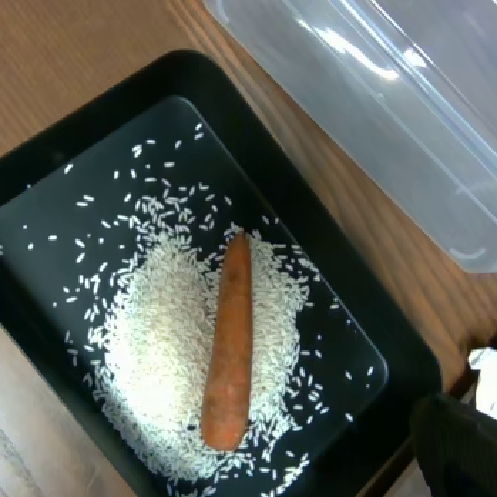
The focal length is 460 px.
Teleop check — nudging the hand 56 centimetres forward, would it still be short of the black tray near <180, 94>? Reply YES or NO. NO
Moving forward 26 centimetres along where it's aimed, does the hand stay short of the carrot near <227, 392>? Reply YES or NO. NO
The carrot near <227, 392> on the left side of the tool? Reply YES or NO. NO
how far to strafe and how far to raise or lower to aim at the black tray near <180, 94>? Left 0.7 centimetres, then up 3.4 centimetres
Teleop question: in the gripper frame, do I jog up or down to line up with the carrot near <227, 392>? Down
